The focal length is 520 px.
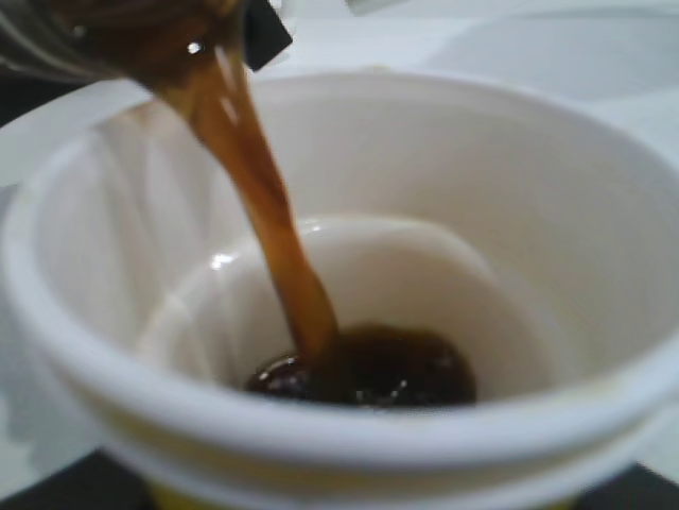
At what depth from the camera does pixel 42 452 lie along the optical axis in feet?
0.451

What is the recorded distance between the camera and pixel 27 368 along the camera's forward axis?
158mm

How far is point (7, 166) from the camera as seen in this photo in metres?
0.241

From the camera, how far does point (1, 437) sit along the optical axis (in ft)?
0.466

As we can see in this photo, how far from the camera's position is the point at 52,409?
0.147m
